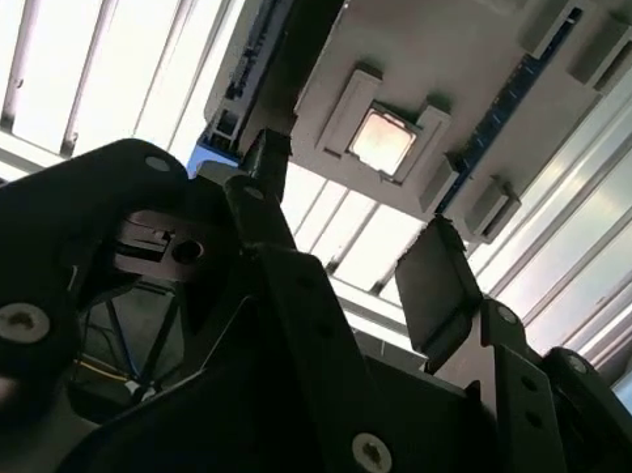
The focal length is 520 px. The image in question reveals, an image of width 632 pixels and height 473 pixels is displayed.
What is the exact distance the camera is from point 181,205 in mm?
101

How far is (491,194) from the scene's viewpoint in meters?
0.329

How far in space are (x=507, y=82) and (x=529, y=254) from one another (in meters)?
0.135

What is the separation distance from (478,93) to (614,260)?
175mm

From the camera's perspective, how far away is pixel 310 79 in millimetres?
163

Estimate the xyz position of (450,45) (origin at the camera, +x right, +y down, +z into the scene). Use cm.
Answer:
(7.7, -10.9, 29.2)

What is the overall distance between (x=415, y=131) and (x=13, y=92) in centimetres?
25.5

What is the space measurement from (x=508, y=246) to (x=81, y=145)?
0.304 metres

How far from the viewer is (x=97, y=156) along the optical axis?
97 millimetres

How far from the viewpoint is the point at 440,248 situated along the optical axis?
14.2cm

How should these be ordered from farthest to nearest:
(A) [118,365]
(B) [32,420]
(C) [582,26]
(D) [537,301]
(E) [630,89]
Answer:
(A) [118,365], (D) [537,301], (E) [630,89], (C) [582,26], (B) [32,420]

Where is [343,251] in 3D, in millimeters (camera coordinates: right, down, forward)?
(20, 11, 384)

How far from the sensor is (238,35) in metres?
0.299

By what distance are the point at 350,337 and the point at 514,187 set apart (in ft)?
0.959

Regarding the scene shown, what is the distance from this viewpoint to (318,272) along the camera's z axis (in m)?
0.092

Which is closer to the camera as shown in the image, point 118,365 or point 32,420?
point 32,420

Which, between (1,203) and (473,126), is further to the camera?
(473,126)

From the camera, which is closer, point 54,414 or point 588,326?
point 54,414

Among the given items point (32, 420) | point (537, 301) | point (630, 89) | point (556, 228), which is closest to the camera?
point (32, 420)

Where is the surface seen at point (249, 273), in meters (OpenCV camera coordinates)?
(-0.012, 0.006, 0.091)

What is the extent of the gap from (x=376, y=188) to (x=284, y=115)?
0.183 metres

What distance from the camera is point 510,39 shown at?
289mm

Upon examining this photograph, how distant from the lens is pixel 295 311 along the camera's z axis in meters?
0.080
